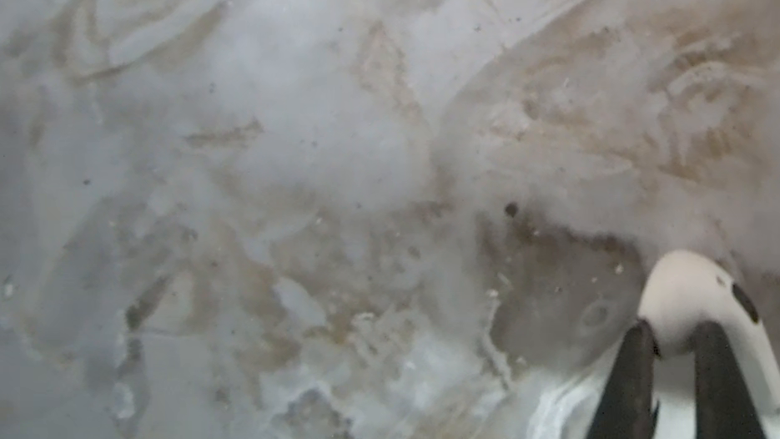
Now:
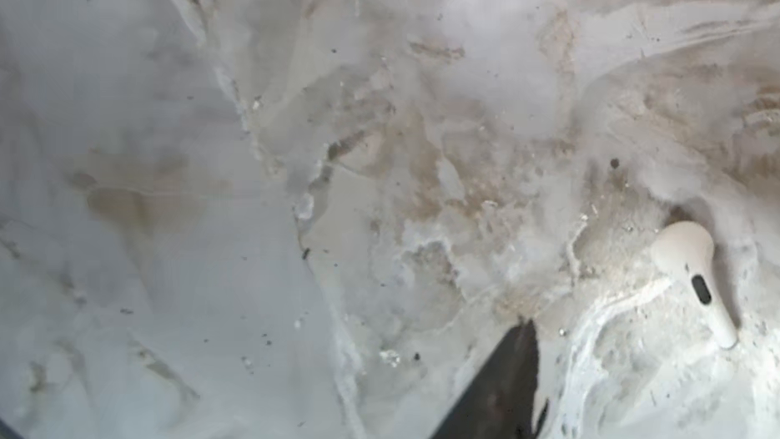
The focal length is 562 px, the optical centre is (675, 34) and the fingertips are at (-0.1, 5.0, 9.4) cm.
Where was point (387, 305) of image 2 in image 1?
out of view
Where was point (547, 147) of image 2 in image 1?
[414, 216]
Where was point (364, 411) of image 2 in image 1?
out of view
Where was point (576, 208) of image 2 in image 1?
[479, 285]
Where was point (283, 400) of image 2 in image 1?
out of view
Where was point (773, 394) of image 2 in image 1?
out of view
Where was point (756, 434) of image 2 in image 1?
out of view
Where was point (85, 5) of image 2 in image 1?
out of view
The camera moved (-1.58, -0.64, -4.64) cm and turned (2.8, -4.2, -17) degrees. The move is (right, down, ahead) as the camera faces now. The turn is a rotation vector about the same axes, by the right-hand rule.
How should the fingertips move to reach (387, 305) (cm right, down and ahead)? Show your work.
Same point in image 1: out of view, so can't triangulate
Depth by eye ≈ 17.4 cm
Right of the camera ≈ -8.9 cm
Down from the camera ≈ 7.9 cm
Offset = (right, down, depth) − fingertips = (-8.9, 7.9, 17.4) − (-0.1, 5.0, 9.4) = (-8.8, 2.9, 8.0) cm
Between the fingers? no
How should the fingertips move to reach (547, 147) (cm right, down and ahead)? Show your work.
Same point in image 1: (414, 216)
Lens distortion: small
With the camera's turn undone = (414, 216) rotated by (-2.8, 4.2, 17) degrees = (415, 162)
Disparity in x = 415 − 547 = -132 px
Pixels from centre = 415 − 675 = -260 px
Depth = (focal length × move right − pixels from centre × move ahead) ÷ disparity = (562 × (-1.58) − (-260) × (-4.64)) ÷ (-132) = (-887.96 − 1206.4) ÷ (-132) = -2094.36 ÷ (-132) = 15.9 cm
Right of the camera ≈ -3.6 cm
Down from the camera ≈ 3.0 cm
Offset = (right, down, depth) − fingertips = (-3.6, 3.0, 15.9) − (-0.1, 5.0, 9.4) = (-3.5, -2.0, 6.5) cm
Between the fingers? no
